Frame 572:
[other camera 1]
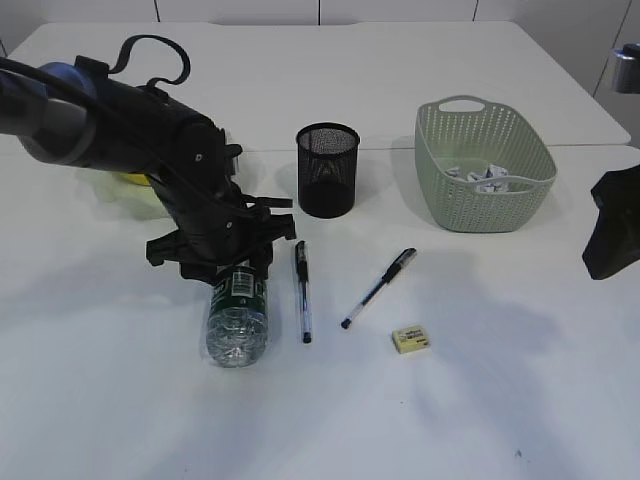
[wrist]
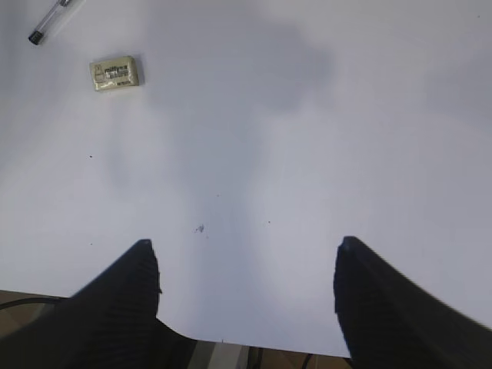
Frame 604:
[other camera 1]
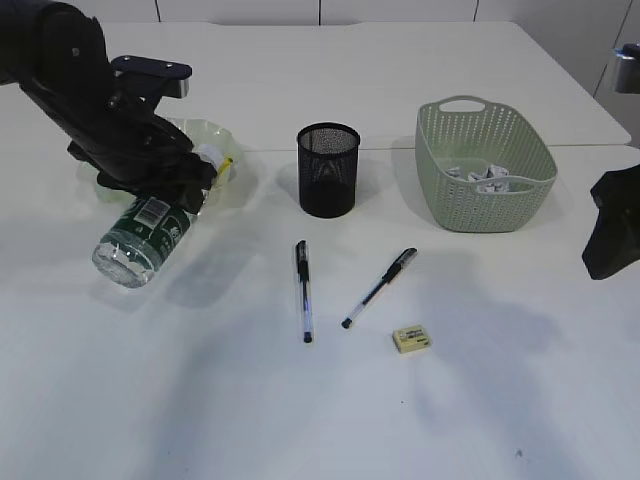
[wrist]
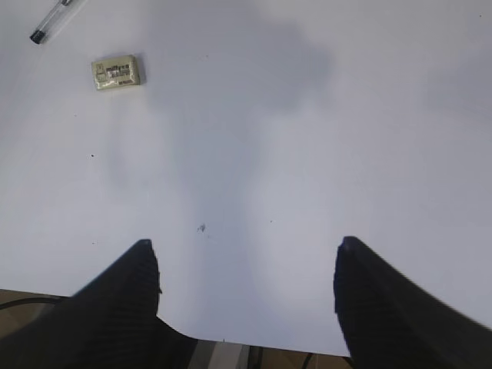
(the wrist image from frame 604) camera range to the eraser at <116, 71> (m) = 0.288
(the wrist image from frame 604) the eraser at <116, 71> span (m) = 0.034
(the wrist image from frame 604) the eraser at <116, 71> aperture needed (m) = 0.023
